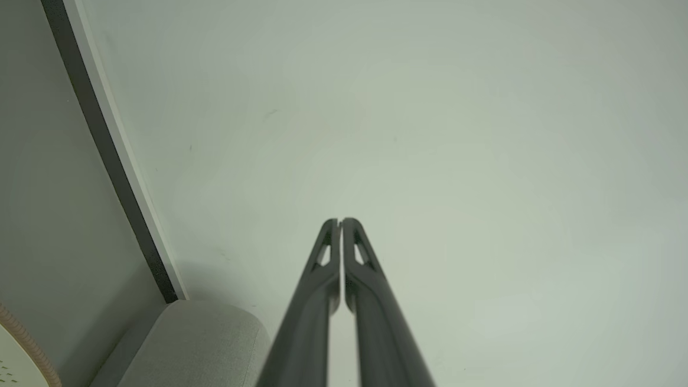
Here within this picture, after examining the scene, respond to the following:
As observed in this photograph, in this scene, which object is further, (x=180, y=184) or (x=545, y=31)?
(x=180, y=184)

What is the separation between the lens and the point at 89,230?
0.553 m

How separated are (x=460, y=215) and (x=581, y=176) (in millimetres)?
254

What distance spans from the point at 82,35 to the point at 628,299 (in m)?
1.433

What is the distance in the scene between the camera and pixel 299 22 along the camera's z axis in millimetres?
487

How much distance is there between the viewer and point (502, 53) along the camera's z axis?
507mm

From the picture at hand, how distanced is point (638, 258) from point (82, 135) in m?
1.306

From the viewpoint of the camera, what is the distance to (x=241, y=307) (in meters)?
0.833

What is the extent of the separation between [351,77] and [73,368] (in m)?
0.765

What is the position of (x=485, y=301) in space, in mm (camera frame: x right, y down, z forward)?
(388, 296, 789)

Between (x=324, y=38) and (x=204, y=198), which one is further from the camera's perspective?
(x=204, y=198)

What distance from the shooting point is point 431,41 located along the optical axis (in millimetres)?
503

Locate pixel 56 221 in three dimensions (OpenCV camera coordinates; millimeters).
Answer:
(-520, 50, 483)

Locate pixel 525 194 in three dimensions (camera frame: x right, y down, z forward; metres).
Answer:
(0.391, 0.001, 0.630)

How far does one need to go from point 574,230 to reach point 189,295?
3.363ft

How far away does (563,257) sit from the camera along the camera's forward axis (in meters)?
0.713

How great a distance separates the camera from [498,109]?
551mm

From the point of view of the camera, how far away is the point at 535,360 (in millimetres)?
937

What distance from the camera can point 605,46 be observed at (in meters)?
0.491

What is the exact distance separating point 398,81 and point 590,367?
1181 mm

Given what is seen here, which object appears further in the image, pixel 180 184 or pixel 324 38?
pixel 180 184
